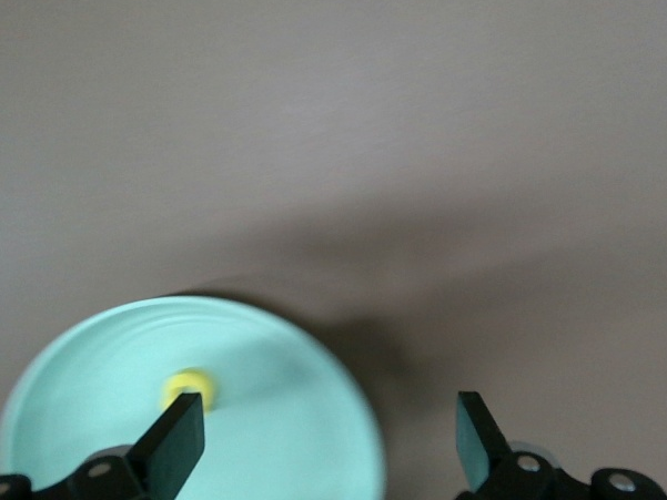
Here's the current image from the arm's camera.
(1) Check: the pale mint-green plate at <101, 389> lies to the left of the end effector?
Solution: Yes.
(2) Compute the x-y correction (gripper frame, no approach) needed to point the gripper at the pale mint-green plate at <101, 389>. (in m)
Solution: 0.133 m left, then 0.028 m down.
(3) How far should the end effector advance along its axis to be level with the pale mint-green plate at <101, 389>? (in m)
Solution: Approximately 0.070 m.
